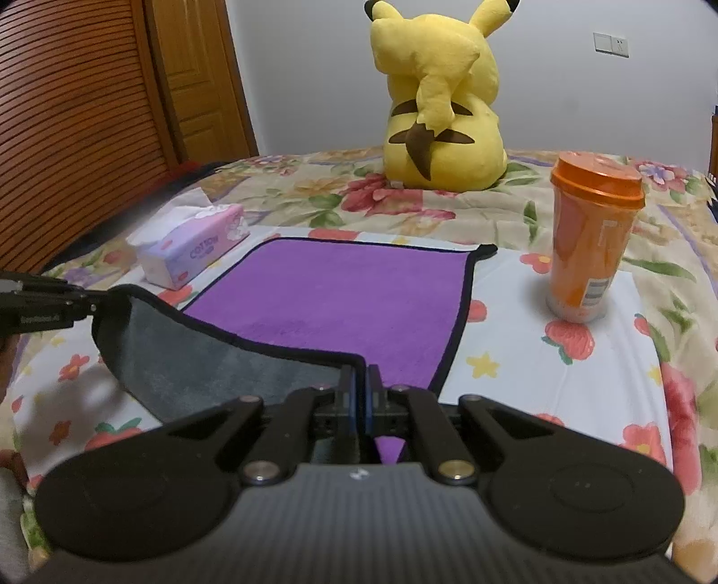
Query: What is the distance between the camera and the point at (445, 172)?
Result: 535mm.
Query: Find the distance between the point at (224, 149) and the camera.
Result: 1641mm.
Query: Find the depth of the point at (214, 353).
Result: 189mm.
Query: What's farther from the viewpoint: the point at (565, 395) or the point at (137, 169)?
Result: The point at (137, 169).
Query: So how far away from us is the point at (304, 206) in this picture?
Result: 616mm.
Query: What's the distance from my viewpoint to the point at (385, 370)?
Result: 241mm.
